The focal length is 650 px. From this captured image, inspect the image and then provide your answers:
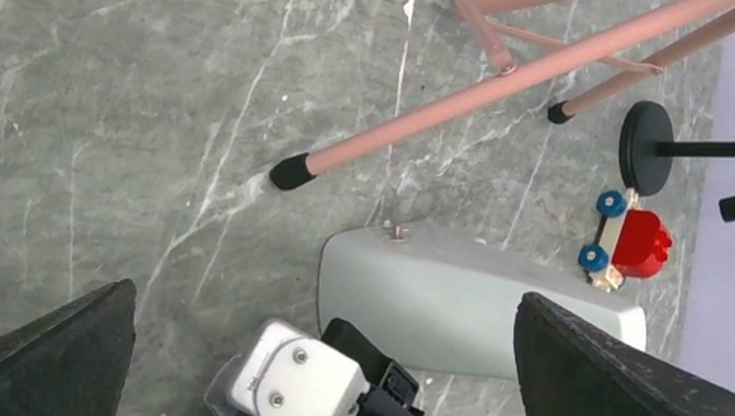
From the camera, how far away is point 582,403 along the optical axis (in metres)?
0.104

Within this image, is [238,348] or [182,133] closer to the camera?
[182,133]

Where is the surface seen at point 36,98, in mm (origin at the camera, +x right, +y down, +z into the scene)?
(-166, -55, 321)

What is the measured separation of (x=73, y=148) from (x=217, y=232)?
0.098 metres

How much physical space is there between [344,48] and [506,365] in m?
0.236

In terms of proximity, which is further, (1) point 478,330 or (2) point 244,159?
(2) point 244,159

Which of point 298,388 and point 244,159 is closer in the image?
point 298,388

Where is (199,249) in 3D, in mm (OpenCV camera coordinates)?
(-101, 25, 387)

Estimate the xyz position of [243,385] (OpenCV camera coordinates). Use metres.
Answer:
(-0.051, 0.072, 0.262)

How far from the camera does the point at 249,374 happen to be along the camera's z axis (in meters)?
0.264

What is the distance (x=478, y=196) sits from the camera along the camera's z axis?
22.19 inches

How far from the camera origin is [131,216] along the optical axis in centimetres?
35.7

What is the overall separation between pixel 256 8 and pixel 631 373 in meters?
0.359

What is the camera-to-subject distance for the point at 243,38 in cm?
39.9

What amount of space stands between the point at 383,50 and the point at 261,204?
0.496ft

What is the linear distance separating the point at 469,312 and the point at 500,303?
0.020m

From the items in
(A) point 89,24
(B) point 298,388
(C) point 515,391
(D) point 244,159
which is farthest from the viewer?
(C) point 515,391

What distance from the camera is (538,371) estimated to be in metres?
0.128

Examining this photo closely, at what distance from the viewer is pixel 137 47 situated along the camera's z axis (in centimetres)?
35.4

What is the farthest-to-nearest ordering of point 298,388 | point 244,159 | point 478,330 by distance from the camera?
point 244,159 > point 478,330 > point 298,388

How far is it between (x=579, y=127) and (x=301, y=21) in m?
0.354

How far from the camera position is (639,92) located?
0.754 meters

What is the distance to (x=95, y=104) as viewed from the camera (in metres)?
0.340
